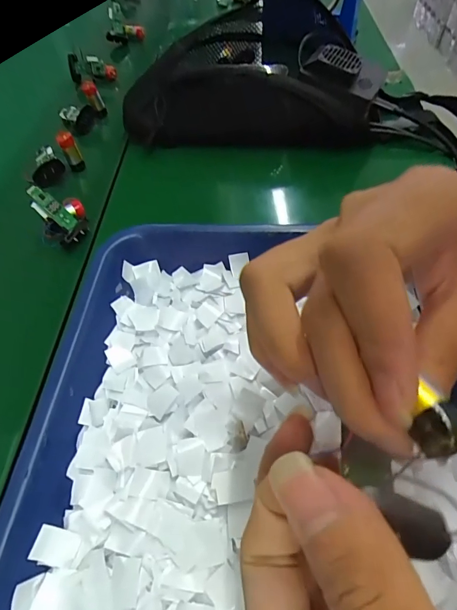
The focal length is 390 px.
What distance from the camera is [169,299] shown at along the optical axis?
0.287m

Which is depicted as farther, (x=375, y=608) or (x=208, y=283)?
(x=208, y=283)

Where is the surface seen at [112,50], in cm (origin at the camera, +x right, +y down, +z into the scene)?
(-18.7, -41.2, 62.7)

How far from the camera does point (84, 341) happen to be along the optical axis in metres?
0.249

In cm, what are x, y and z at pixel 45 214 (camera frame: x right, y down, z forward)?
(-15.5, -7.6, 32.7)

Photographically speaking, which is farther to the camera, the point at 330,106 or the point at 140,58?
the point at 140,58

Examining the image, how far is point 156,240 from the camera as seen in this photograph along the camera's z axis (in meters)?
0.299

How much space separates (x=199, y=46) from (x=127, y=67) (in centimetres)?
26.1

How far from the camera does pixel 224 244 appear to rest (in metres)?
0.297

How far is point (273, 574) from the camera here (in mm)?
112

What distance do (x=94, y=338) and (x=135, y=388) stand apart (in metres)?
0.044

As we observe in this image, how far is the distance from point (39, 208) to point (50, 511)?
23.5 centimetres

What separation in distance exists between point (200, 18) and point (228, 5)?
0.187ft

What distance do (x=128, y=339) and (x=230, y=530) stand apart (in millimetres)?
134

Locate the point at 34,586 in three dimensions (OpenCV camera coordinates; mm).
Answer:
(-90, 130, 179)

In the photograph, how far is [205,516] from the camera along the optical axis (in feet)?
0.642

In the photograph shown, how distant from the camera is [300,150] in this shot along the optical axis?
412mm

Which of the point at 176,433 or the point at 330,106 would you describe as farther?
the point at 330,106

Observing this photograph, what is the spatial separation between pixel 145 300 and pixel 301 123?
0.803 feet

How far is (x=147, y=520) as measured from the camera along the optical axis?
0.197 m

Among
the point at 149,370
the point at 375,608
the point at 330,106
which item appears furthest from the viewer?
the point at 330,106

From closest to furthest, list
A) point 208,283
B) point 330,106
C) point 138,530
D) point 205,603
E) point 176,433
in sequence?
point 205,603 < point 138,530 < point 176,433 < point 208,283 < point 330,106

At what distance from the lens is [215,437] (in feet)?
0.697
